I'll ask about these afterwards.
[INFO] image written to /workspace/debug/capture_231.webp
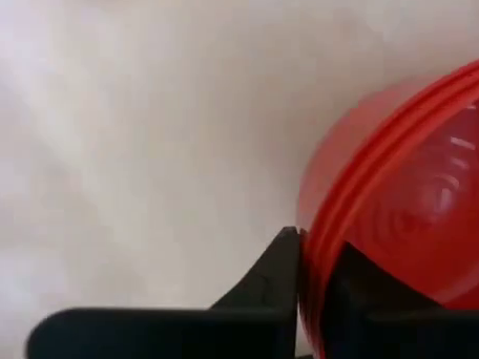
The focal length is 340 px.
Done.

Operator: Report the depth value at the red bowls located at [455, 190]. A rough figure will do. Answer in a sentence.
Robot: I'd estimate 13 centimetres.
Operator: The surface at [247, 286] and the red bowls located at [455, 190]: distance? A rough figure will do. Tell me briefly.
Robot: 11 centimetres
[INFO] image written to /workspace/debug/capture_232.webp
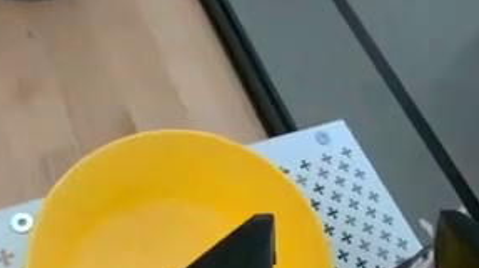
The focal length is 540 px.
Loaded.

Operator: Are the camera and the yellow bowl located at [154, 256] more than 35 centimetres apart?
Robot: nope
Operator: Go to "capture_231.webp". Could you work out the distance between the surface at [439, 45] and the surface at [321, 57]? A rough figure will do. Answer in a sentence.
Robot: That's roughly 4 centimetres.
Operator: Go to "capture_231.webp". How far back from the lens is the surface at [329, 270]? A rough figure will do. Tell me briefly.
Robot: 8 centimetres, roughly.
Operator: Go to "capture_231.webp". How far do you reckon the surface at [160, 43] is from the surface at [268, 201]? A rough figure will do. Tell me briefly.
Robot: Straight line: 8 centimetres.
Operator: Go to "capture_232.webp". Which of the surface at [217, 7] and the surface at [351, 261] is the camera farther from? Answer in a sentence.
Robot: The surface at [217, 7] is the farther one.
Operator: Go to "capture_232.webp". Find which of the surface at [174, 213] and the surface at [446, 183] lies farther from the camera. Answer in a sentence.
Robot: The surface at [446, 183] is deeper.
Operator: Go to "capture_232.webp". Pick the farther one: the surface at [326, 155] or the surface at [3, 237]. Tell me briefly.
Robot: Probably the surface at [326, 155].
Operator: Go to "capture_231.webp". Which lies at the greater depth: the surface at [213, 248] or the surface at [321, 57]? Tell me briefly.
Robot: The surface at [213, 248].
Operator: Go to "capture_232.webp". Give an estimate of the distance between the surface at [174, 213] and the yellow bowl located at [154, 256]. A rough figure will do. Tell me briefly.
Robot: Just about 2 centimetres.
